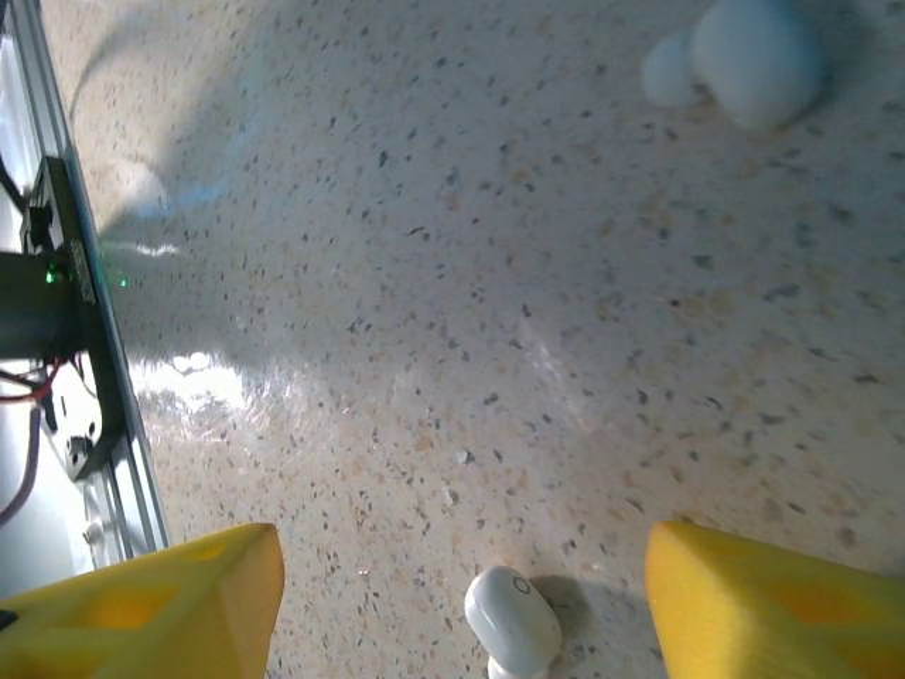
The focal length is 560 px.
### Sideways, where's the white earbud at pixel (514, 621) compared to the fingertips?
right by 1.1 cm

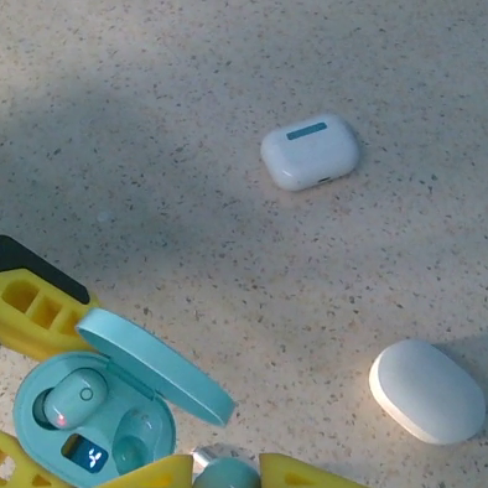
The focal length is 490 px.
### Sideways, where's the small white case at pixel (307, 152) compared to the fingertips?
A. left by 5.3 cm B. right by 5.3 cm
B

